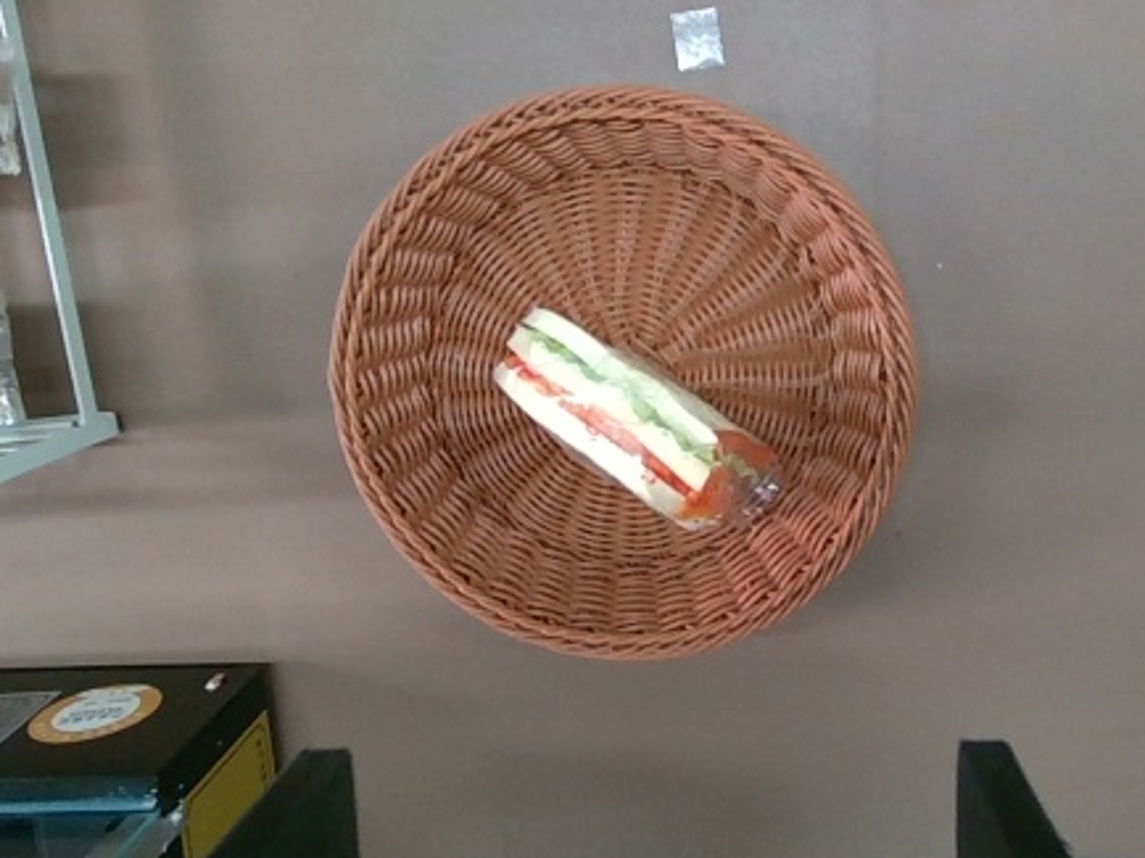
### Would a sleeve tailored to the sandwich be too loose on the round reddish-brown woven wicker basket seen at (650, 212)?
No.

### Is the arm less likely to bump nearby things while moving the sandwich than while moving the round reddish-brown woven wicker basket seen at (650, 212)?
Yes.

